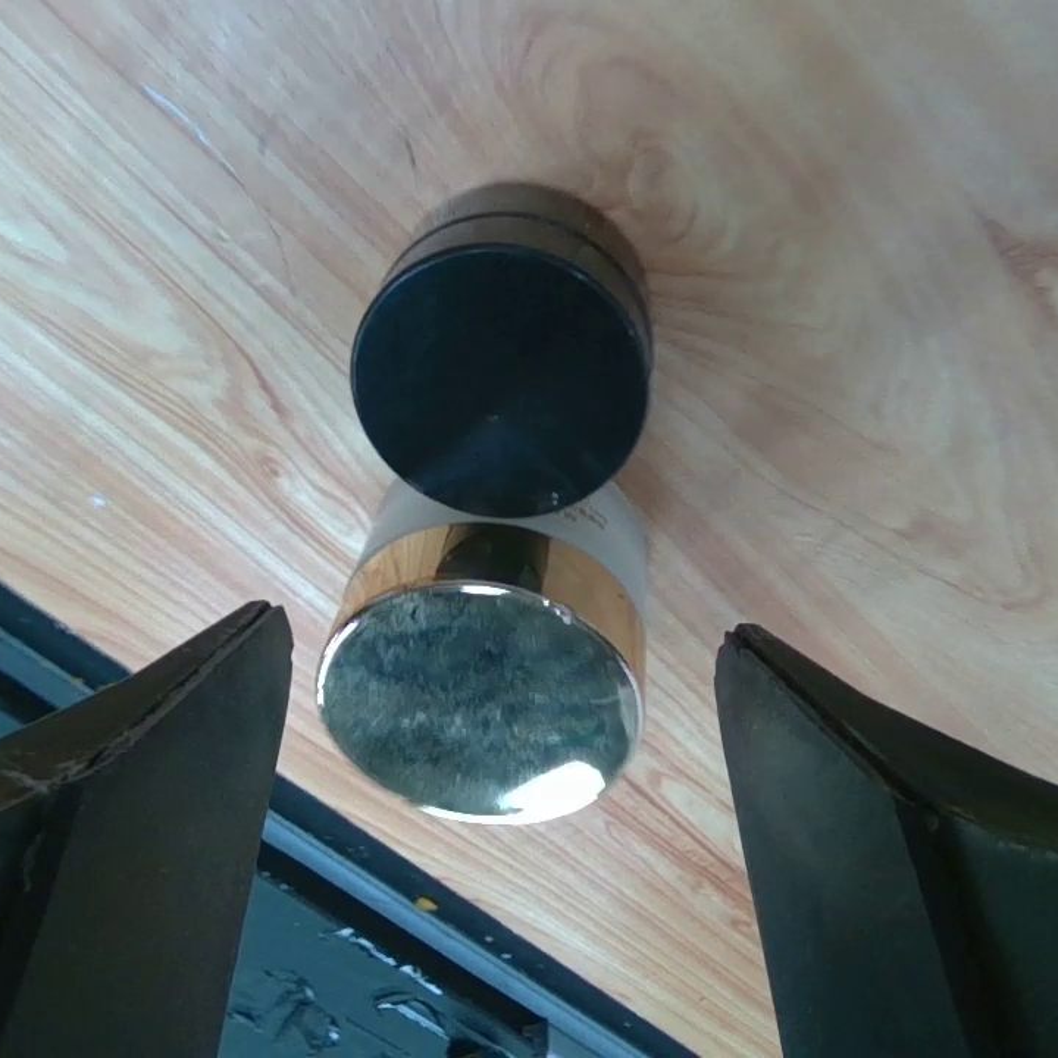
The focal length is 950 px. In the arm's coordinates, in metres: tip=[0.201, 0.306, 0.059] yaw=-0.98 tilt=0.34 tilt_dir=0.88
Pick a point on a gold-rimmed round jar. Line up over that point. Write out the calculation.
Gold-rimmed round jar: pixel (481, 663)
Where the gripper would land: (500, 634)
Offset right in the image ≈ -0.003 m
Offset up in the image ≈ -0.006 m
Image right, in the arm's axes = (cos(yaw), sin(yaw)) = (cos(-0.98), sin(-0.98)) = (0.557, -0.830)
Image up, in the arm's axes = (-sin(yaw), cos(yaw)) = (0.830, 0.557)
Move = offset right × image right + offset up × image up = -0.003 × (0.557, -0.830) + (-0.006) × (0.830, 0.557) = (-0.007, -0.001) m
New position = tip + move = (0.201, 0.306) + (-0.007, -0.001) = (0.194, 0.305) m
Distance to move = √((-0.007)² + (-0.001)²) = 0.007 m
Lined up before moving (within 0.02 m)? 0.007 < 0.02, so yes
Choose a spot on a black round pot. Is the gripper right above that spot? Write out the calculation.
Black round pot: pixel (504, 348)
Where the gripper would land: (500, 634)
Offset right in the image ≈ 0.000 m
Offset up in the image ≈ 0.042 m
Image right, in the arm's axes = (cos(yaw), sin(yaw)) = (cos(-0.98), sin(-0.98)) = (0.557, -0.830)
Image up, in the arm's axes = (-sin(yaw), cos(yaw)) = (0.830, 0.557)
Move = offset right × image right + offset up × image up = 0.000 × (0.557, -0.830) + 0.042 × (0.830, 0.557) = (0.035, 0.023) m
New position = tip + move = (0.201, 0.306) + (0.035, 0.023) = (0.236, 0.329) m
Distance to move = √(0.035² + 0.023²) = 0.042 m
Lined up (within 0.02 m)? 0.042 ≥ 0.02, so no
